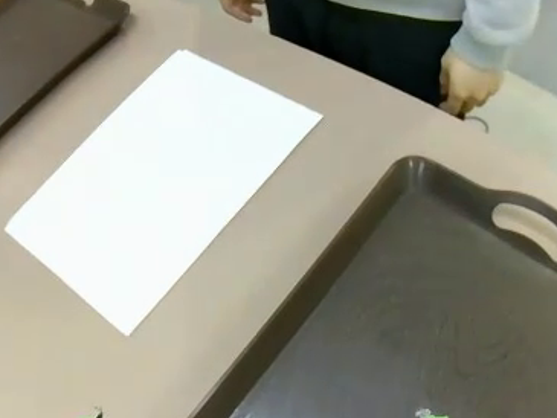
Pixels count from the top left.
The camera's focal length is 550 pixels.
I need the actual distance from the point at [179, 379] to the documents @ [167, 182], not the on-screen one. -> 208 millimeters
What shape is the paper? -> The paper is rectangular.
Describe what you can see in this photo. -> A light brown table holds some blank white paper, with a dark tray on either side of it, each only partly in view. Someone in a light top and dark bottoms stands at the far edge of the table, with only their lower body and hands showing.
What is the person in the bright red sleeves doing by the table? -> The person's visible sleeve is a pale grey or white rather than bright red, and they are just standing by the table.
